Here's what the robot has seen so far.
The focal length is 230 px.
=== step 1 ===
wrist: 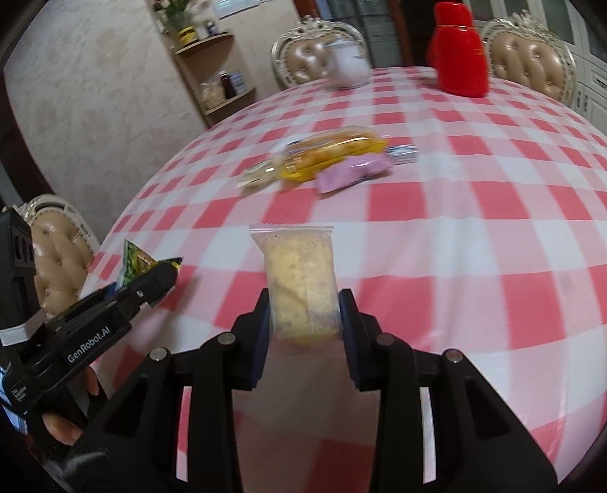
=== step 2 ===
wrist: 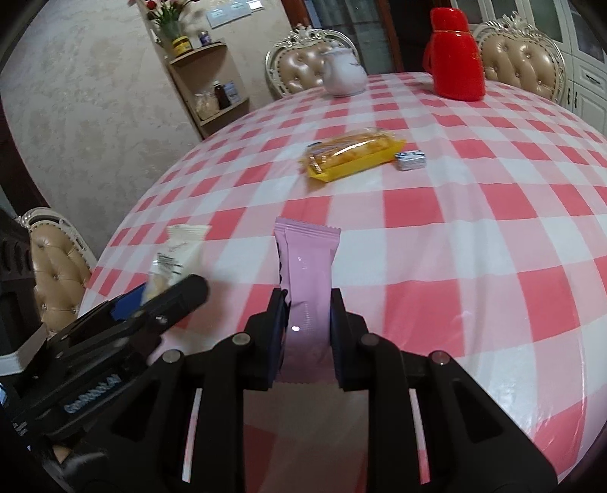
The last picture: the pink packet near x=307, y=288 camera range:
114 mm.
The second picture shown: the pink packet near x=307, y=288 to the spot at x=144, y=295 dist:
124 mm.
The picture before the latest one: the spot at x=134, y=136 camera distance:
789 mm.
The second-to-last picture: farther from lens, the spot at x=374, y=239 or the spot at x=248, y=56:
The spot at x=248, y=56.
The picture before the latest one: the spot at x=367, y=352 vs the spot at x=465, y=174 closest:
The spot at x=367, y=352.
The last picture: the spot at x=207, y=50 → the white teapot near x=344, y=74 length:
816 mm.
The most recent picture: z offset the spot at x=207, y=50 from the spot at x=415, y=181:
558 mm.
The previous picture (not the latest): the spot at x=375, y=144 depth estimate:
241 mm.
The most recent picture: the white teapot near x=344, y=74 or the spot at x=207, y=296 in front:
The spot at x=207, y=296.
